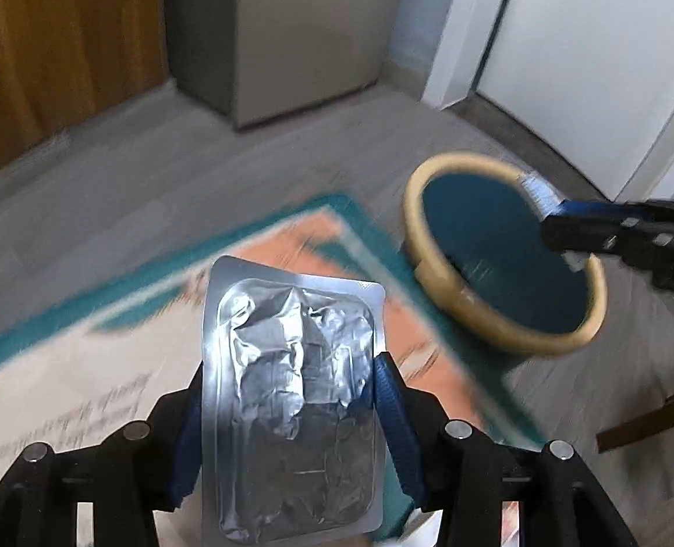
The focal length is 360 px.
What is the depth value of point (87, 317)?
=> Point (87, 317) appears at a camera distance of 9.3 in.
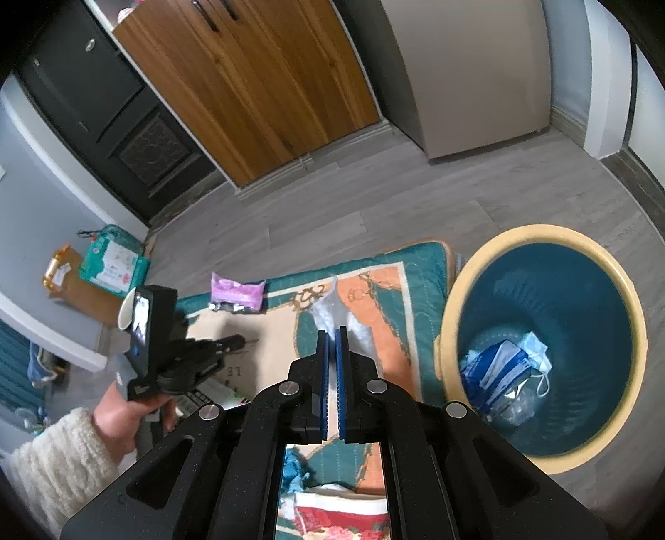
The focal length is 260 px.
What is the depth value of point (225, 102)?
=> Point (225, 102) appears at a camera distance of 24.4 in.
